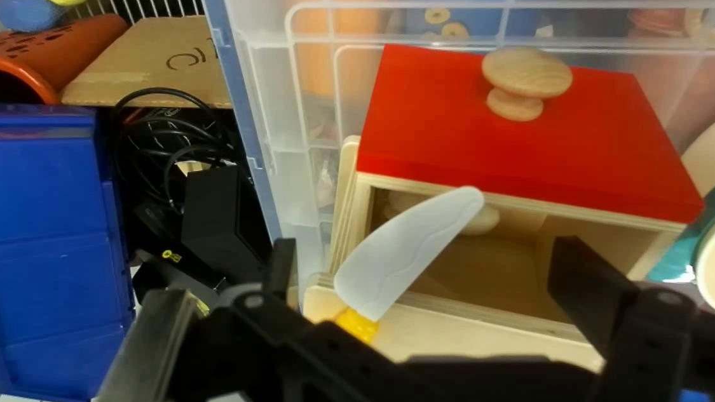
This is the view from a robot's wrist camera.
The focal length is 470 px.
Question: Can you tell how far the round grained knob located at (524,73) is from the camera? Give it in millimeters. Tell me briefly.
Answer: Approximately 171 millimetres.

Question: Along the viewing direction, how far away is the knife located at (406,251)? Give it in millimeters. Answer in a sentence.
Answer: The knife located at (406,251) sits about 168 millimetres away.

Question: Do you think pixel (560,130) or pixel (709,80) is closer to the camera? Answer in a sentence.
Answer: It's pixel (560,130).

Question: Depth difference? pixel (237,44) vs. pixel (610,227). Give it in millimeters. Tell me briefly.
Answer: Close to 56 millimetres.

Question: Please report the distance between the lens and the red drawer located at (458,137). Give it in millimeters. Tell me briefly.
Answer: 174 millimetres from the camera.

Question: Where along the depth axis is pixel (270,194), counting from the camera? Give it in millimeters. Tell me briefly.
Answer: Roughly 335 millimetres.

